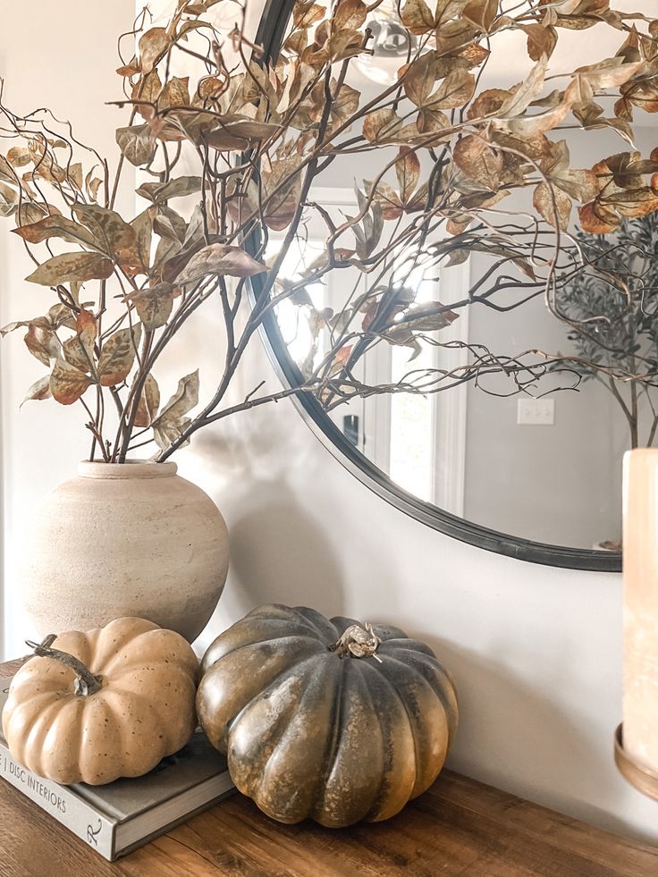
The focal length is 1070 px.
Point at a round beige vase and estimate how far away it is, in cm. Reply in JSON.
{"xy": [124, 551], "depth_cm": 96.5}
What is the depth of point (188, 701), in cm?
87.3
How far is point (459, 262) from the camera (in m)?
0.876
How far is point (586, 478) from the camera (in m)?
0.815
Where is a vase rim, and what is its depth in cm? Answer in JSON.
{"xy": [126, 469], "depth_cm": 100.4}
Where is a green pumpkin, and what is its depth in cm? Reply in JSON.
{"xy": [325, 714], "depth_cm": 80.4}
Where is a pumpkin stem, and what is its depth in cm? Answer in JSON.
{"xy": [71, 661], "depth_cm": 83.4}
